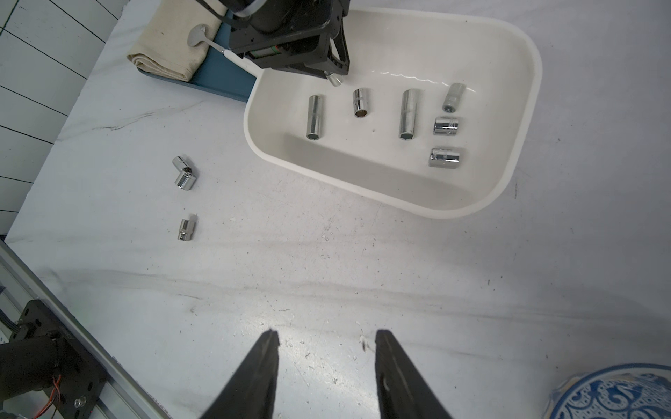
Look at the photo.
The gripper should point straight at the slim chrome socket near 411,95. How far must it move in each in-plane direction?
Right by 9.0 cm, up by 7.8 cm.
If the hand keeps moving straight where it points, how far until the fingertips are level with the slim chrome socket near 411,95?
22.3 cm.
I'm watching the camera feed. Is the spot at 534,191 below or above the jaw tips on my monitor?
Above.
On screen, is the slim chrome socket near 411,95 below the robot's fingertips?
No.
